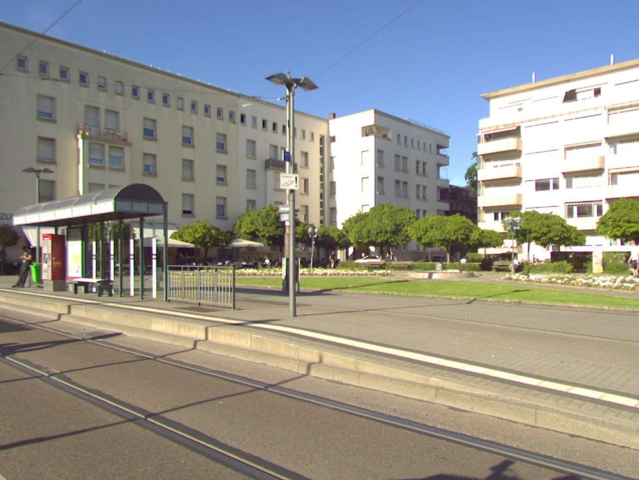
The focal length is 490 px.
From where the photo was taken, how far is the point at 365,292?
18.8m

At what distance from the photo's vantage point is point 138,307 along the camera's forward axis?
11730mm

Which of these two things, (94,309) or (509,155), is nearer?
(94,309)

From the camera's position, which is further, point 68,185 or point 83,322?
point 68,185

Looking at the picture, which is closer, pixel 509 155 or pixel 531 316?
pixel 531 316

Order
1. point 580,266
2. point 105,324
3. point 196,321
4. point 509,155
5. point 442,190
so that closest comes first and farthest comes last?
point 196,321 < point 105,324 < point 580,266 < point 509,155 < point 442,190

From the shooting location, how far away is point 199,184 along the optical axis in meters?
50.2

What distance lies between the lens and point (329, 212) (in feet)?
209

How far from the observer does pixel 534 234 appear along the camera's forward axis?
3333 centimetres

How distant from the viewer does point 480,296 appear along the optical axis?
15969 millimetres

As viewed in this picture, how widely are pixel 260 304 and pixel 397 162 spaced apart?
52.5 metres

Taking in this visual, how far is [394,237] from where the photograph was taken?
42.1 meters

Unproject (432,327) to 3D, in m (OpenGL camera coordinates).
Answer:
(2.04, -1.53, -8.68)

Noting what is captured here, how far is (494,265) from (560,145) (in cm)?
1451

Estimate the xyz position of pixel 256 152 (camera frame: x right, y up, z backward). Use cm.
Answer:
(-701, 950, -5549)

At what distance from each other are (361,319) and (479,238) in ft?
102

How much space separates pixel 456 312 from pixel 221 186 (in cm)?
4305

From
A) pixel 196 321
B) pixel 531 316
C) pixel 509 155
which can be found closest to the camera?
pixel 196 321

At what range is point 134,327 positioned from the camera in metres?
9.65

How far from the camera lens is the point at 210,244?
4249cm

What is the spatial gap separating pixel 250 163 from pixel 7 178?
23167 mm

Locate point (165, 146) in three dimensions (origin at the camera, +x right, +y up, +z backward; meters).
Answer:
(-14.56, 8.62, -47.67)

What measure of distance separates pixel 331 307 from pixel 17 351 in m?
6.64
